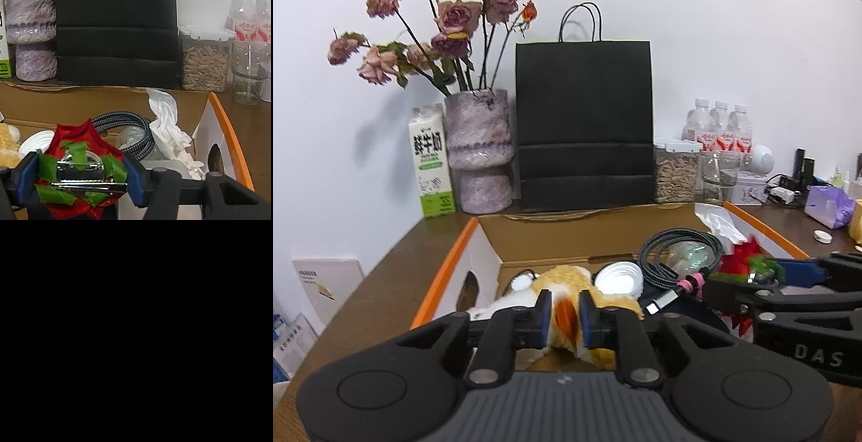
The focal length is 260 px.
**Question:** Next, the distance between the point at (219,189) and the red-and-green ornament at (80,158). In centimetres, please. Round it.
**Answer:** 8

**Question:** At what distance from the camera does the red-and-green ornament at (80,158) appear? In centimetres, please. Round it.
**Answer:** 13

**Question:** For the point at (30,32) and the point at (229,129), whose distance to the camera is larger?
**Answer:** point at (30,32)

**Question:** From the camera, how far is the point at (115,131)? In centimetres, please. Round it.
**Answer:** 29

**Question:** depth of the point at (124,142)
In centimetres, please. Round it.
**Answer:** 27

**Question:** How much distance separates the camera from the point at (219,189)? In centimetres, please. Round it.
**Answer:** 8

